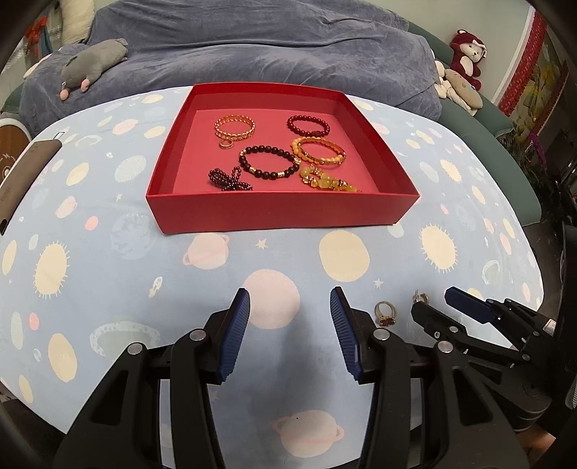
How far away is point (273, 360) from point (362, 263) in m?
0.118

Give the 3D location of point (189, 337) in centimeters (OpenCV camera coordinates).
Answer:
(-3.8, 4.0, 7.3)

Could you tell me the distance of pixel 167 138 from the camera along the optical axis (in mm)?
175

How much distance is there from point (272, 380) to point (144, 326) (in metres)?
0.105

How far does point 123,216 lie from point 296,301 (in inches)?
7.45

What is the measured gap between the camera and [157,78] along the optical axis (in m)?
0.579

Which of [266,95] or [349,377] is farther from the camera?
[266,95]

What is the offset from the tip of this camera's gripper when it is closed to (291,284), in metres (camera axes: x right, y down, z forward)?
(0.002, 0.005, 0.045)

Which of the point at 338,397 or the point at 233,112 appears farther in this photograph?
the point at 233,112

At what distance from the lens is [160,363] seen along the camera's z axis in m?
0.064

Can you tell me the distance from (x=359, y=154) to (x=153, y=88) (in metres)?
0.821

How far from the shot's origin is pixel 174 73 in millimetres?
591

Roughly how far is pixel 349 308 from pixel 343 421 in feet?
0.359

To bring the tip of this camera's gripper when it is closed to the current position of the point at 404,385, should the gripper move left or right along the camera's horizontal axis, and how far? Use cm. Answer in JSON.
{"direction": "right", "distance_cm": 3.5}

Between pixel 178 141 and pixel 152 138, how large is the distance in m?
0.083

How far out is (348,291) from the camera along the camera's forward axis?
182mm

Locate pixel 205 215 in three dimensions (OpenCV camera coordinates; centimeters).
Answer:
(-6.6, -1.5, 16.5)

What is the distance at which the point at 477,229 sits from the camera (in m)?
0.271

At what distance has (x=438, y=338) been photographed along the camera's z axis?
11.6 centimetres

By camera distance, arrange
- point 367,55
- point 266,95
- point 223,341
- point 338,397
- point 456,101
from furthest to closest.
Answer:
point 456,101
point 367,55
point 266,95
point 338,397
point 223,341

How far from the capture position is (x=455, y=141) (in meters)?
0.472

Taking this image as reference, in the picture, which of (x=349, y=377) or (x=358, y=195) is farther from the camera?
(x=358, y=195)

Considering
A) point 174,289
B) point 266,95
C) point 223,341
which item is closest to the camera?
point 223,341

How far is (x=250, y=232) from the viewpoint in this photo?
7.65 inches

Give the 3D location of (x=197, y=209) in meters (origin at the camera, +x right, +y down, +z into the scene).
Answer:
(-0.069, -0.019, 0.157)

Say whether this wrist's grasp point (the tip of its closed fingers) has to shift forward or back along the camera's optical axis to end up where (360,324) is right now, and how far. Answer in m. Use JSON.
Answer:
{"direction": "back", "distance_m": 0.043}

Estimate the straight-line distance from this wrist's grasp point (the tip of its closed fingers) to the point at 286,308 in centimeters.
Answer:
4.0
